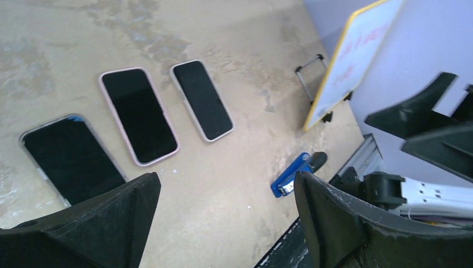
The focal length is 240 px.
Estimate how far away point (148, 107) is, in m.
0.378
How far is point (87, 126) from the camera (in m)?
0.328
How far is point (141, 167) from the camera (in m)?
0.362
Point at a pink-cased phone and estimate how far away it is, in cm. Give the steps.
Position in the image: (173, 153)
Edges: (119, 69), (161, 161)
Apparent size = √((161 - 119)² + (161 - 69)²) = 101 px
Actual size ≈ 15.4 cm
Distance from the camera = focal length × actual size / apparent size = 240 × 15.4 / 101 = 36.6 cm
